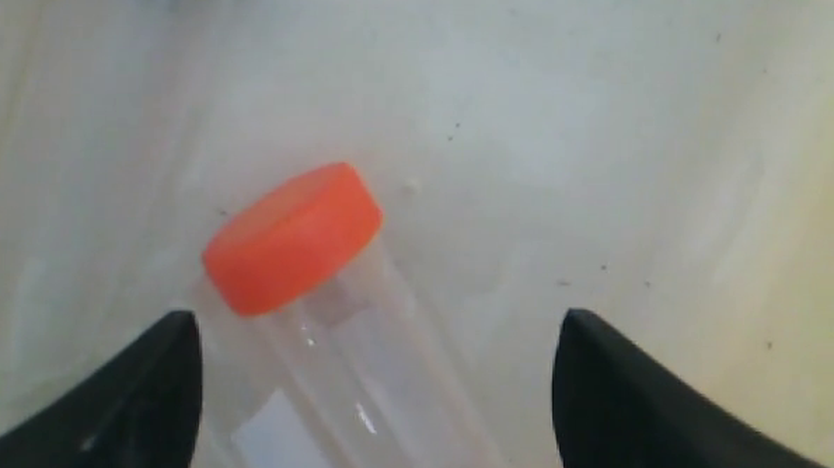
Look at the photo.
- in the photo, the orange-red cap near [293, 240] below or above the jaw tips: Above
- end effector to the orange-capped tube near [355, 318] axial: 23 millimeters
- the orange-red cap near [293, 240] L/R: Left
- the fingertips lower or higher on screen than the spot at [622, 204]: Lower
